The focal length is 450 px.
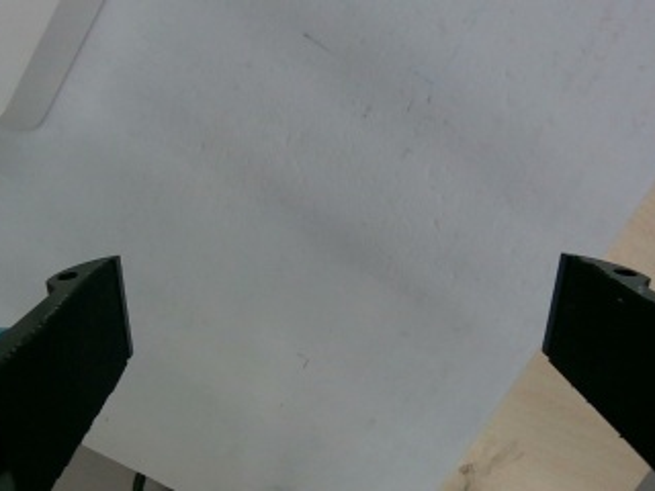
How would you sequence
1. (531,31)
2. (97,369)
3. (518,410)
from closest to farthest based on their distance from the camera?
(97,369) → (531,31) → (518,410)

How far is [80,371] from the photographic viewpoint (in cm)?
7.6

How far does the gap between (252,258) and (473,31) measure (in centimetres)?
15.1

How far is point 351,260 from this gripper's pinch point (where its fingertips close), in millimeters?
113

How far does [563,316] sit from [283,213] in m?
0.142

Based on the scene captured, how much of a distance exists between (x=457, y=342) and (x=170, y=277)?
151 mm

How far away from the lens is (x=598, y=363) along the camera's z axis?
0.089m

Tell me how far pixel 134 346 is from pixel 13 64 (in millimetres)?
138

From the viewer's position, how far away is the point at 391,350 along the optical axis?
0.235 meters

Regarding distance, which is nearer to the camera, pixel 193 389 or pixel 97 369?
pixel 97 369

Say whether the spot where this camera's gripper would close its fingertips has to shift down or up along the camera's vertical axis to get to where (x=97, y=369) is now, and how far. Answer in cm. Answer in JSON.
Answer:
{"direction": "down", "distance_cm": 1.8}

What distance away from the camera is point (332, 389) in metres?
0.235

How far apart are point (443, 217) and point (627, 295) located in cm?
14.6

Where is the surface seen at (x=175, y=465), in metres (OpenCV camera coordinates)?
(-0.082, 0.118, 0.232)

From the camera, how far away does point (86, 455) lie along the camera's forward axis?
0.742 feet

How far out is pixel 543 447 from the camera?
0.276 metres

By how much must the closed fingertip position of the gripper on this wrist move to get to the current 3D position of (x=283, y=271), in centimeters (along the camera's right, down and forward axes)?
(-2.1, 0.6, 10.9)

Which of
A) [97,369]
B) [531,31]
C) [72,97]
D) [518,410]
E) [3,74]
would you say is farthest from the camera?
[518,410]

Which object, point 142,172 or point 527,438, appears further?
point 527,438

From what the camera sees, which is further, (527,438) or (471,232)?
(527,438)

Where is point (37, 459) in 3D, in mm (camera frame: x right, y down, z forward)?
(-43, 32, 63)

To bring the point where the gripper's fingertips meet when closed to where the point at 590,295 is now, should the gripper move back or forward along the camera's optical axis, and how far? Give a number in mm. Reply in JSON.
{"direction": "back", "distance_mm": 21}

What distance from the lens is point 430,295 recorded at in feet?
0.763

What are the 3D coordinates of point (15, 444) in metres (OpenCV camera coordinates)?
(-0.043, 0.028, 0.057)

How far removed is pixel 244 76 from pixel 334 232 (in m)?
0.086

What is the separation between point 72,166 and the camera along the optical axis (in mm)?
202

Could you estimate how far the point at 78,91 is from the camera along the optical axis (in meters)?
0.198
